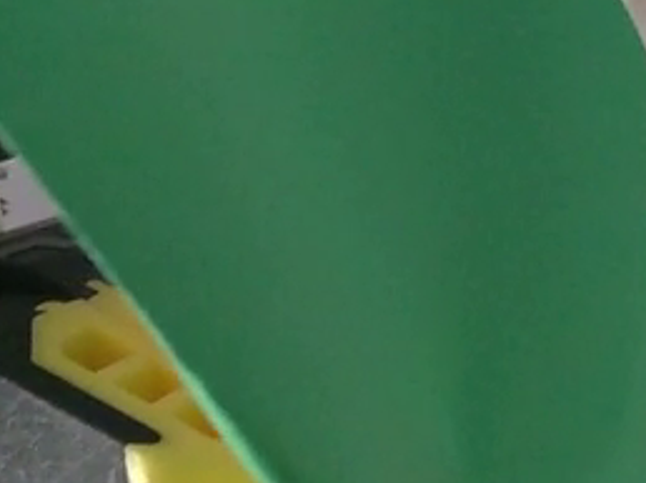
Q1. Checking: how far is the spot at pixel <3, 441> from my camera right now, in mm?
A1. ~156 mm.

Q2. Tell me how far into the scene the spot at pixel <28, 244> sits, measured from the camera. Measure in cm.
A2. ~19.9 cm.

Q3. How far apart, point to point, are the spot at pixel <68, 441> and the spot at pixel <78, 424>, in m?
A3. ~0.004 m.

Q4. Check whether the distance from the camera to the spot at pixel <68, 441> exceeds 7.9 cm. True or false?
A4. True.

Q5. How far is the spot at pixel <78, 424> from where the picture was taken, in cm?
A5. ~14.8 cm.

